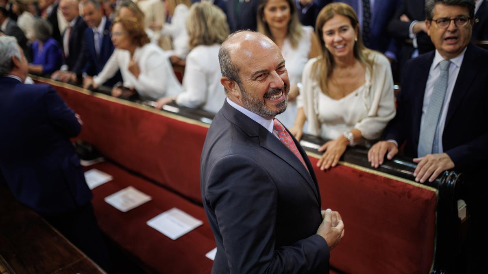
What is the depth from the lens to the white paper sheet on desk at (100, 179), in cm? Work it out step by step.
Opposite edges: (88, 187), (112, 176)
True span across the view ≈ 21.8 cm
Apparent span = sqrt((112 - 88)^2 + (187 - 176)^2) = 26 px
Focal length ≈ 380 px
Distance = focal length * true span / apparent span = 380 * 21.8 / 26 = 318.6 cm
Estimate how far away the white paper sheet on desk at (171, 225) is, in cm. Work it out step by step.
Opposite edges: (146, 222), (202, 224)
True span across the view ≈ 36.3 cm
Apparent span = sqrt((202 - 146)^2 + (224 - 222)^2) = 56 px
Distance = focal length * true span / apparent span = 380 * 36.3 / 56 = 246.3 cm
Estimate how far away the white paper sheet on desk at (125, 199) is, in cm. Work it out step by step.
Opposite edges: (104, 199), (151, 198)
True span across the view ≈ 35.5 cm
Apparent span = sqrt((151 - 104)^2 + (199 - 198)^2) = 47 px
Distance = focal length * true span / apparent span = 380 * 35.5 / 47 = 287.0 cm
